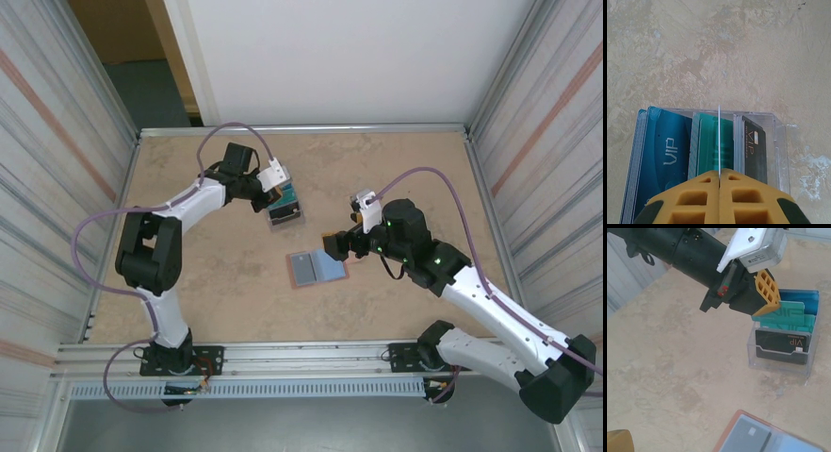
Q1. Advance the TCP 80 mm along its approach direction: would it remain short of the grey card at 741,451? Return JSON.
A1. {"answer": true}

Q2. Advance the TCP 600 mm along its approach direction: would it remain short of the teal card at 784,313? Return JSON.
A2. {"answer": false}

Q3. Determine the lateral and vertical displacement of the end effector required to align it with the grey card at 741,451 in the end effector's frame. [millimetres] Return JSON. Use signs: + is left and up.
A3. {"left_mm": 1, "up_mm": -181}

